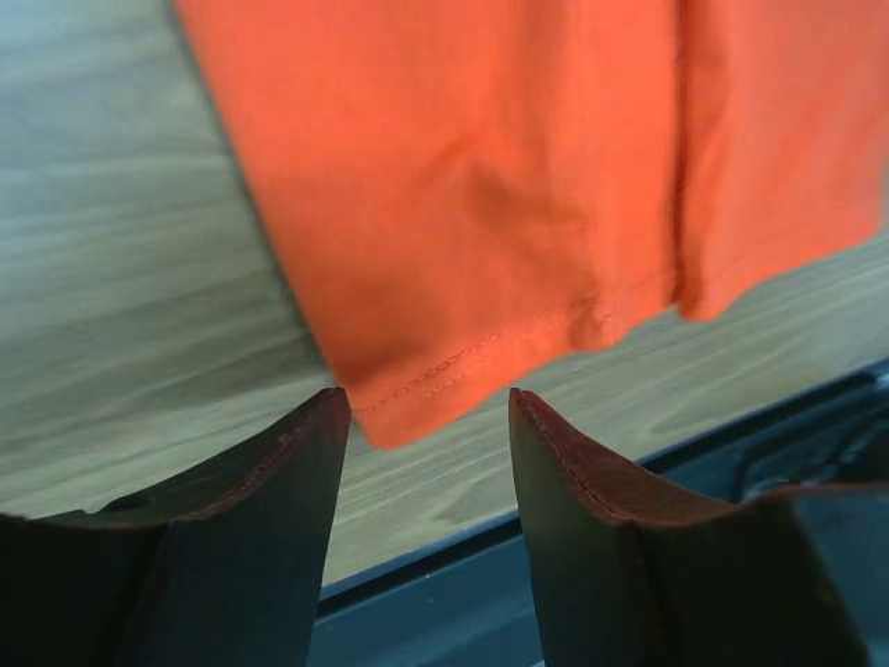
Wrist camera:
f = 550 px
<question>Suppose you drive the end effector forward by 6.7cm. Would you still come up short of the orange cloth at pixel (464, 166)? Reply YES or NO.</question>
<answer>NO</answer>
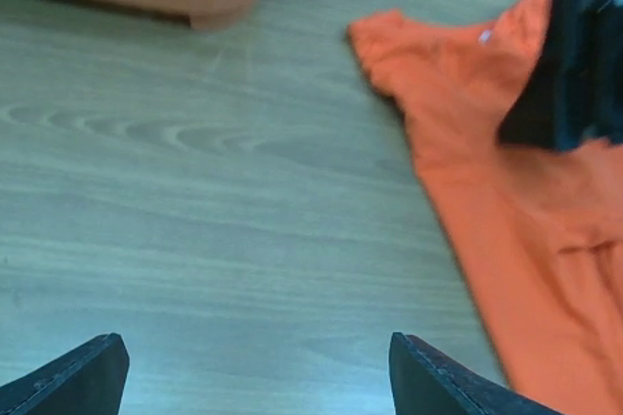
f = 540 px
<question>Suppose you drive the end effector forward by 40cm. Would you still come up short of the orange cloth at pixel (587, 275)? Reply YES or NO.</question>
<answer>NO</answer>
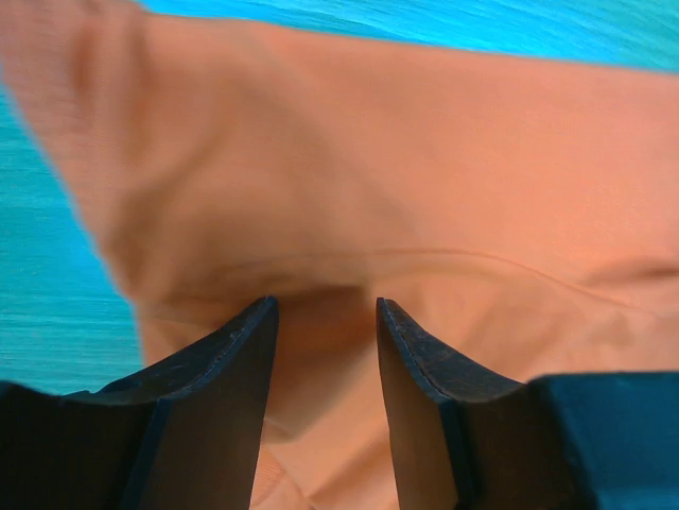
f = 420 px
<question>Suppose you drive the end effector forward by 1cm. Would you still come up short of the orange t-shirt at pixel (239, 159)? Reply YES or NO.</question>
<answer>YES</answer>
